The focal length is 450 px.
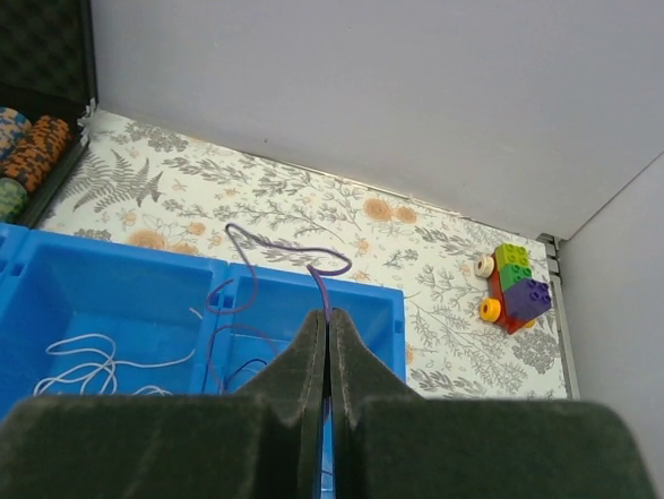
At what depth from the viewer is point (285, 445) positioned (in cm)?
4.3

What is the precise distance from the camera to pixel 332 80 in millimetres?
521

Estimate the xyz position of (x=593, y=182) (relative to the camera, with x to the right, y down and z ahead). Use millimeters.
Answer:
(339, -86, 574)

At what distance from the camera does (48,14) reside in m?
0.456

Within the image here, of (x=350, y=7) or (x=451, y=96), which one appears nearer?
(x=350, y=7)

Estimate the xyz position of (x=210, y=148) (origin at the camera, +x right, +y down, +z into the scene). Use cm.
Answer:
(-15.9, -13.2, 58.9)

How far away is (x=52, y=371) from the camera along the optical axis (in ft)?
1.253

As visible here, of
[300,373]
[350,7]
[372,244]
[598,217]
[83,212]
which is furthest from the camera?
[598,217]

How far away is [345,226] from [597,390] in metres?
0.361

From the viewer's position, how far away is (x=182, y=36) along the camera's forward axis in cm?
50.5

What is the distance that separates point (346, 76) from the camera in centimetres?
51.4

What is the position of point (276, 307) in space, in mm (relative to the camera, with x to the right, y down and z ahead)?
(-49, 52, 396)

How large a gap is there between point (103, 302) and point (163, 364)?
0.256 ft

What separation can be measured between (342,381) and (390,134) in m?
0.516

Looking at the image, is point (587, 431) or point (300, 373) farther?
point (300, 373)

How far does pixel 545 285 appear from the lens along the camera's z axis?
49.7 centimetres

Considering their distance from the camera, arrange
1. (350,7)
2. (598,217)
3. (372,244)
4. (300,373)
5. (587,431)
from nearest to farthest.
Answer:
1. (587,431)
2. (300,373)
3. (350,7)
4. (372,244)
5. (598,217)

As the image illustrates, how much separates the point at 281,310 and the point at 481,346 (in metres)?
0.253

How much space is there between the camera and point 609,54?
45.0cm

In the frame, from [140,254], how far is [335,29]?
0.308 m

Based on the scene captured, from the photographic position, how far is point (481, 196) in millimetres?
622

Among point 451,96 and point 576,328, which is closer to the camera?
point 451,96

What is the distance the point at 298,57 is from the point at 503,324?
39.1 centimetres
